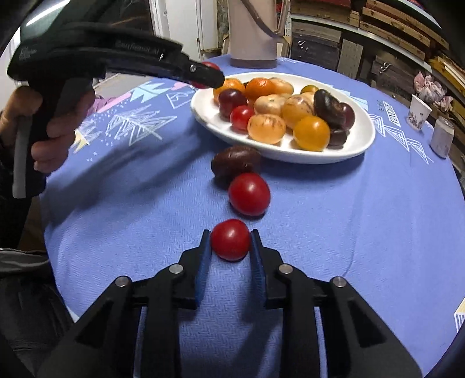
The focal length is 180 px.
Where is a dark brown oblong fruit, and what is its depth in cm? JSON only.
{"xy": [236, 160], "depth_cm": 13.5}
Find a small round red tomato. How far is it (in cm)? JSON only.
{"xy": [230, 239], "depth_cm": 11.1}
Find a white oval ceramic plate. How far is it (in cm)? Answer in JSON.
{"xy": [360, 138], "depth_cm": 16.9}
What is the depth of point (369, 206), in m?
0.138
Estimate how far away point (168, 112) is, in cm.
27.3
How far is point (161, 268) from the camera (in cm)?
11.7
